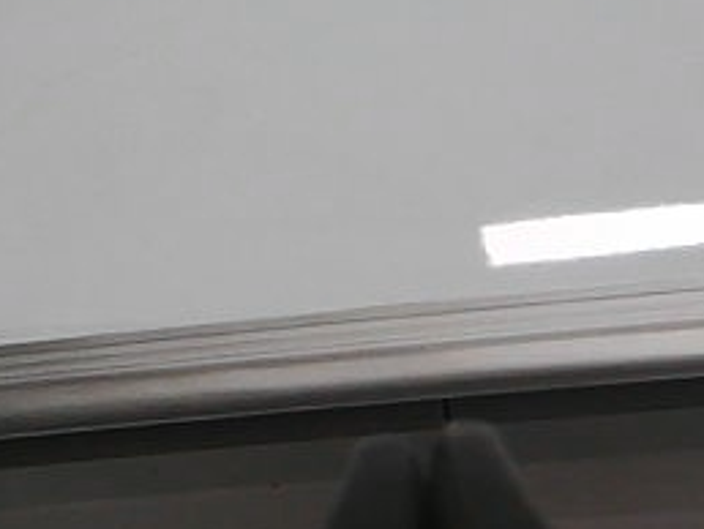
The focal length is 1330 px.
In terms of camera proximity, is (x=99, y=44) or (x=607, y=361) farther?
(x=99, y=44)

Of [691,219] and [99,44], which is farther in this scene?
[99,44]

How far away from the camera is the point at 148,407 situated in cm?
30.9

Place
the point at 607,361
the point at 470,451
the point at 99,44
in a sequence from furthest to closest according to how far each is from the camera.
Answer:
the point at 99,44, the point at 607,361, the point at 470,451

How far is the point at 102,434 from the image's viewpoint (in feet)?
1.064

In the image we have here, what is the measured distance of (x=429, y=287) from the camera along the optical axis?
30.1cm

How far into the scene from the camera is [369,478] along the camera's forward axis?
0.104 m

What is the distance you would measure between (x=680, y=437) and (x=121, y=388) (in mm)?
131

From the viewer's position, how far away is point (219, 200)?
312 mm

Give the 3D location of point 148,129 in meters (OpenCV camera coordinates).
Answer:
(-0.048, -0.032, 0.316)

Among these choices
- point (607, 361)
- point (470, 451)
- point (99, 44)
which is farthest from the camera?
point (99, 44)

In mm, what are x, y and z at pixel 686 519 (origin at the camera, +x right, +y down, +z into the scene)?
(89, 68, 357)

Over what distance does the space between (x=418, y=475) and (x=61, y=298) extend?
0.742ft

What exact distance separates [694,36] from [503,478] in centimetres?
20.9

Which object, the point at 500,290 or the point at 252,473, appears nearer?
the point at 500,290

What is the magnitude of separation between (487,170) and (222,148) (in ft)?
0.204

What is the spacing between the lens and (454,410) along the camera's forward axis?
12.19 inches

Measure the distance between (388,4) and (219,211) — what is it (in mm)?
62

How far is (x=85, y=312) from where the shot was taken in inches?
12.50

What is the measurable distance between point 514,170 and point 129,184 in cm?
9.0

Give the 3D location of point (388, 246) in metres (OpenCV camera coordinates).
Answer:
(0.008, -0.004, 0.303)

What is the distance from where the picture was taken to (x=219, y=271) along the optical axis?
31.1 cm

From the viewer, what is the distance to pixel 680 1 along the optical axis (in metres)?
0.291
